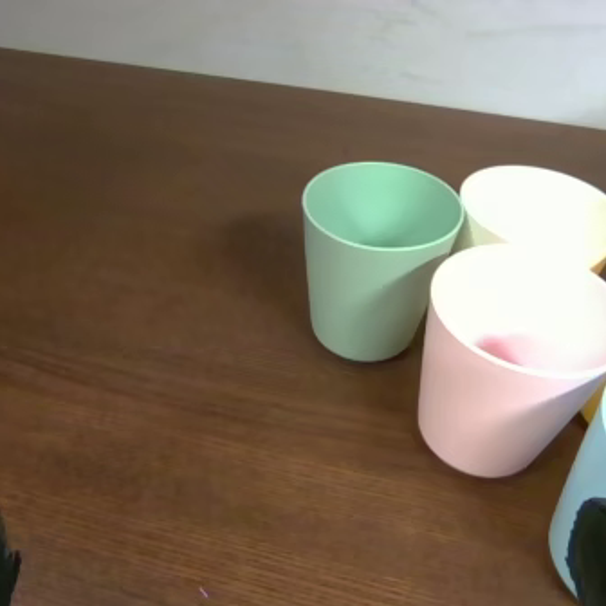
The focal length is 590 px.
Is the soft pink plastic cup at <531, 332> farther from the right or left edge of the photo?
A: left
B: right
A: left
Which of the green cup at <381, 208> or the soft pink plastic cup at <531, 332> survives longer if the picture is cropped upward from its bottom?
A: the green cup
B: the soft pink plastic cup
A: the green cup
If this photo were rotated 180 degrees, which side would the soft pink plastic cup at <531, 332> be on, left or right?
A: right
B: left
B: left
